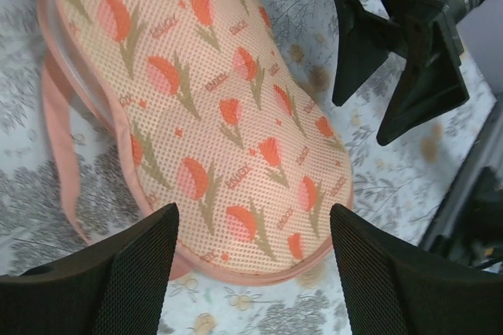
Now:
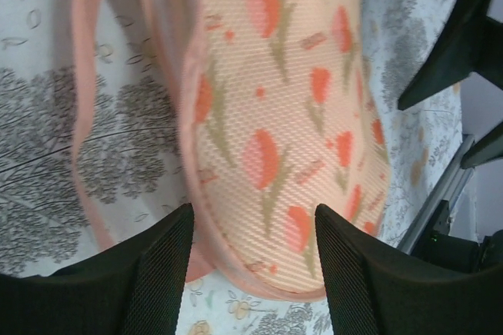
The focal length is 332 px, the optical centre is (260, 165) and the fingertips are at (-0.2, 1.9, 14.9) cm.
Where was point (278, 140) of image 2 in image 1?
[202, 161]
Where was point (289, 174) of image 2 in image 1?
[220, 183]
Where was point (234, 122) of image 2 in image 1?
[163, 158]
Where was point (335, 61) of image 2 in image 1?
[242, 89]
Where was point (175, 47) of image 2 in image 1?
[112, 122]
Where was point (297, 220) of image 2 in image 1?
[237, 216]
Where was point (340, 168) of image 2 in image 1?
[271, 168]
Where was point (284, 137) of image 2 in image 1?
[207, 157]
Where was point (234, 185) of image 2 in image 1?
[174, 201]
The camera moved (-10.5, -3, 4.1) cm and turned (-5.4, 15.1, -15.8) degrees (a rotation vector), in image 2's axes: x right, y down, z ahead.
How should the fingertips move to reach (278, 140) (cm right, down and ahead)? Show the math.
Match in image 1: (202, 161)
Lens distortion: small
Corrected for the turn = (202, 161) rotated by (5.4, -15.1, 15.8) degrees = (114, 98)
Shift in x = 114 - 278 = -164 px
Pixels from centre = 114 - 260 = -146 px
Depth = (focal length × move right - pixels from centre × move ahead) / shift = (332 × (-10.5) - (-146) × 4.1) / (-164) = (-3486 - (-598.6)) / (-164) = -2887.4 / (-164) = 17.6 cm
Right of the camera = (x - centre x) × depth / focal length = (278 - 260) × 17.6 / 332 = 1.0 cm
Down from the camera = (y - centre y) × depth / focal length = (140 - 165) × 17.6 / 332 = -1.3 cm
Offset = (right, down, depth) - fingertips = (1.0, -1.3, 17.6) - (-0.2, 1.9, 14.9) = (1.2, -3.2, 2.7) cm
If I closed now, would that point be between the fingertips? no
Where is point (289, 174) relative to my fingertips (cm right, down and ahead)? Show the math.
Match in image 1: (220, 183)
Lens distortion: small
Corrected for the turn = (220, 183) rotated by (5.4, -15.1, 15.8) degrees = (128, 127)
Shift in x = 128 - 289 = -161 px
Pixels from centre = 128 - 260 = -132 px
Depth = (focal length × move right - pixels from centre × move ahead) / shift = (332 × (-10.5) - (-132) × 4.1) / (-161) = (-3486 - (-541.2)) / (-161) = -2944.8 / (-161) = 18.3 cm
Right of the camera = (x - centre x) × depth / focal length = (289 - 260) × 18.3 / 332 = 1.6 cm
Down from the camera = (y - centre y) × depth / focal length = (174 - 165) × 18.3 / 332 = 0.5 cm
Offset = (right, down, depth) - fingertips = (1.6, 0.5, 18.3) - (-0.2, 1.9, 14.9) = (1.8, -1.4, 3.4) cm
If I closed now, would that point be between the fingertips? no
